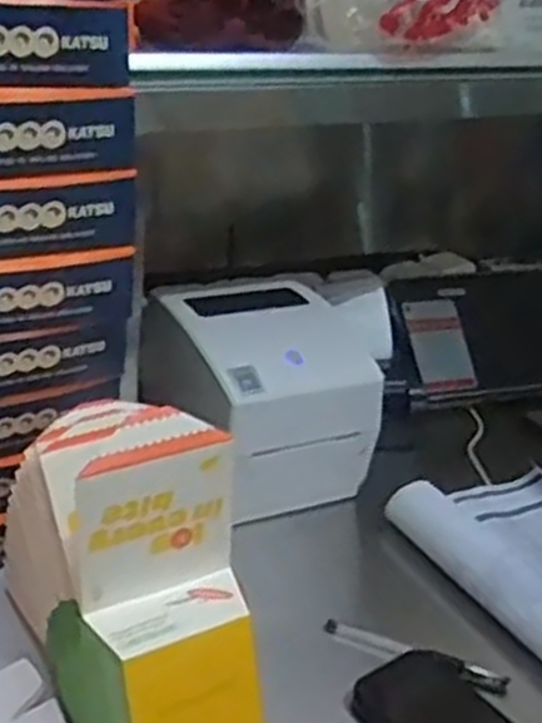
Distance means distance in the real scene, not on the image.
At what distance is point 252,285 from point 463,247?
38.54 inches

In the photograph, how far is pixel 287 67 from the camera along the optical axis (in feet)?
2.975

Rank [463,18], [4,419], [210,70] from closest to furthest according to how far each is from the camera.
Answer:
[4,419] < [210,70] < [463,18]

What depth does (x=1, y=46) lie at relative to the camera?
66.5 cm

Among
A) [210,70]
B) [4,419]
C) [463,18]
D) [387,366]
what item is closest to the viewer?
[4,419]

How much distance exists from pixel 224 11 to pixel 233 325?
31.2 cm

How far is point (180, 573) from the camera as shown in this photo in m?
0.654

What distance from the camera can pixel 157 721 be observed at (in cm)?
61.6

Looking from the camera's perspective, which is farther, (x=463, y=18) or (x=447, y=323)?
(x=447, y=323)

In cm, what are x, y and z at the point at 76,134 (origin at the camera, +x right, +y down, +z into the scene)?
(-14.9, -17.3, 71.6)

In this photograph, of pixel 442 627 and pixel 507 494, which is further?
pixel 507 494

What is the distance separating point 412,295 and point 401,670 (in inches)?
21.67

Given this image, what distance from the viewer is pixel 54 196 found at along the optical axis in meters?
0.722

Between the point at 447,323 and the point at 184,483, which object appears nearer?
the point at 184,483

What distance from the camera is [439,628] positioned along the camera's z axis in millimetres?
911

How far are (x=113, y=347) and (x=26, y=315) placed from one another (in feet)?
0.307

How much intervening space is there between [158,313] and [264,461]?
0.621ft

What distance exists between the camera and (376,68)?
3.007 feet

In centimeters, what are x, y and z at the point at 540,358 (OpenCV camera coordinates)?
(37.6, -0.5, 135.9)

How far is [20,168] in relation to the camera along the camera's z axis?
700mm

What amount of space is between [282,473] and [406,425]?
222 mm

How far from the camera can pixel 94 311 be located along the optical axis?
78.2cm

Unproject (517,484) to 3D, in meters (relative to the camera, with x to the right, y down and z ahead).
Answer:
(0.263, 0.129, 1.048)
